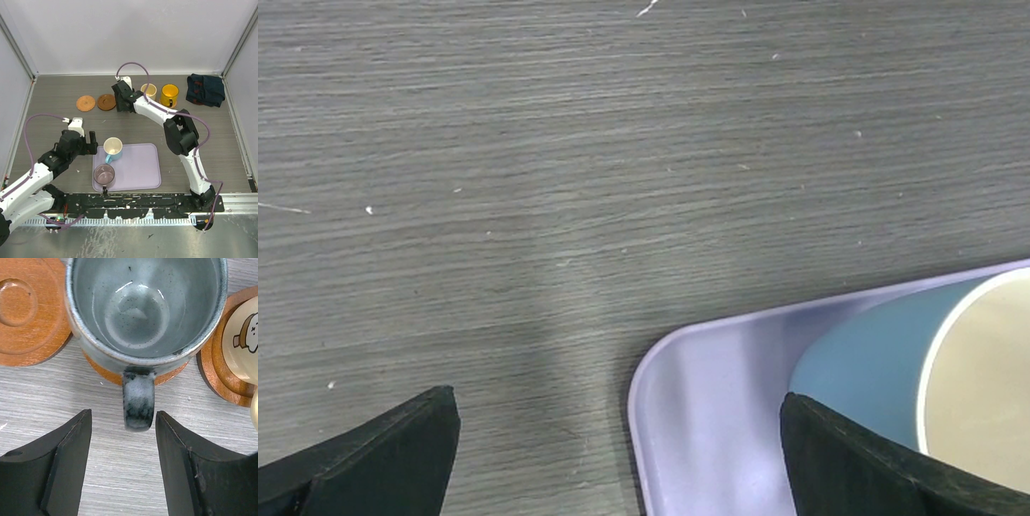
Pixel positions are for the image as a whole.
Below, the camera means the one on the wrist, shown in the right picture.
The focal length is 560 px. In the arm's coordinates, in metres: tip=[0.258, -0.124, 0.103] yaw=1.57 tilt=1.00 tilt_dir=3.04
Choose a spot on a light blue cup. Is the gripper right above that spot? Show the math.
Light blue cup: at (866, 364)
Where the gripper would land: (584, 400)
Offset right in the picture ≈ 0.082 m
Offset up in the picture ≈ 0.012 m
Picture right, in the arm's axes = (cos(yaw), sin(yaw)) = (cos(1.57), sin(1.57)) = (0.001, 1.000)
Picture up, in the arm's axes = (-sin(yaw), cos(yaw)) = (-1.000, 0.001)
Move = offset right · picture right + offset up · picture up = 0.082 · (0.001, 1.000) + 0.012 · (-1.000, 0.001) = (-0.012, 0.082) m
Goal = tip + move = (0.258, -0.124) + (-0.012, 0.082) = (0.246, -0.042) m
Distance to move = √((-0.012)² + 0.082²) = 0.083 m
Lined up (within 0.02 m)? 0.083 ≥ 0.02, so no
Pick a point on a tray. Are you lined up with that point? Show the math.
Tray: at (698, 462)
Where the gripper would land: (584, 400)
Offset right in the picture ≈ 0.050 m
Offset up in the picture ≈ -0.027 m
Picture right, in the arm's axes = (cos(yaw), sin(yaw)) = (cos(1.57), sin(1.57)) = (0.001, 1.000)
Picture up, in the arm's axes = (-sin(yaw), cos(yaw)) = (-1.000, 0.001)
Move = offset right · picture right + offset up · picture up = 0.050 · (0.001, 1.000) + (-0.027) · (-1.000, 0.001) = (0.027, 0.050) m
Goal = tip + move = (0.258, -0.124) + (0.027, 0.050) = (0.285, -0.074) m
Distance to move = √(0.027² + 0.050²) = 0.057 m
Lined up (within 0.02 m)? 0.057 ≥ 0.02, so no
